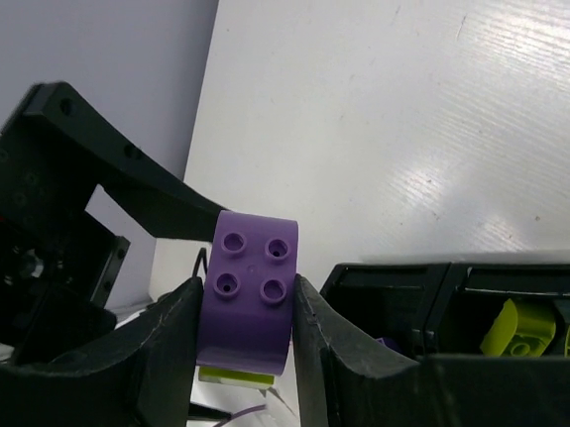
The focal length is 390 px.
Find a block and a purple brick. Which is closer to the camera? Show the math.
Block: at (522, 331), depth ≈ 26.7 cm
Purple brick: at (247, 302), depth ≈ 13.3 cm
Depths: 13.3 < 26.7
Closer: purple brick
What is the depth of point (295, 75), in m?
0.45
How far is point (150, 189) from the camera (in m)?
0.18
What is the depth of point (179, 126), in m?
0.70
